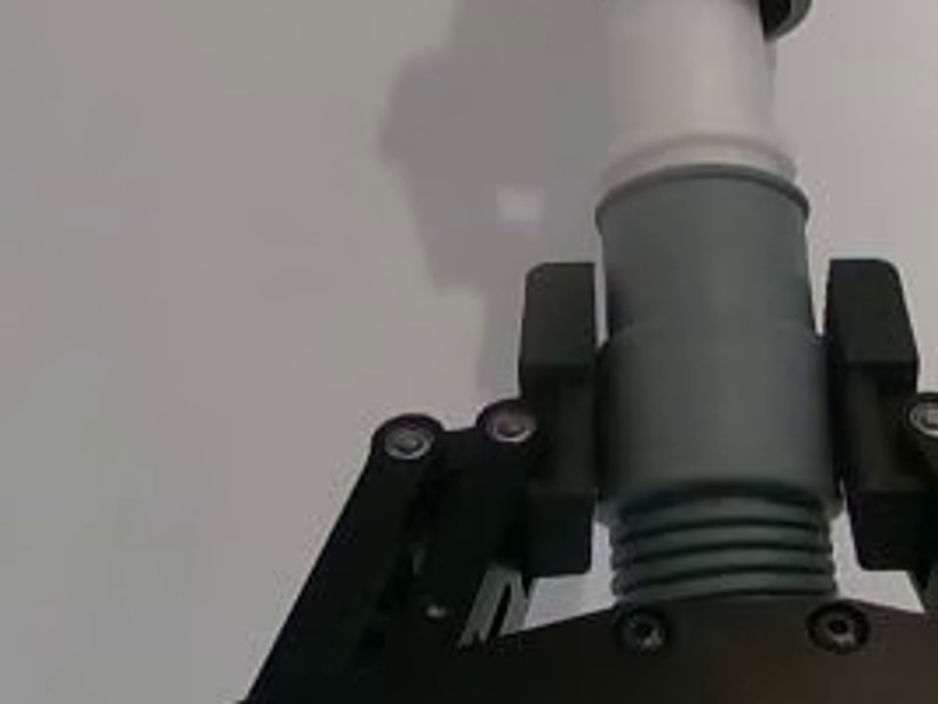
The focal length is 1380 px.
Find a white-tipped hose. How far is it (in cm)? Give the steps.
Pixel: (684, 36)
Endpoints: (609, 81), (773, 68)
Apparent size = sqrt((773 - 609)^2 + (81 - 68)^2) = 165 px
Actual size ≈ 2.2 cm
Distance = focal length * actual size / apparent size = 1380 * 2.2 / 165 = 18.4 cm
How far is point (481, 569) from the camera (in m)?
0.147
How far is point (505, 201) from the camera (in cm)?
32.6
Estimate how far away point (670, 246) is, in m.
0.173
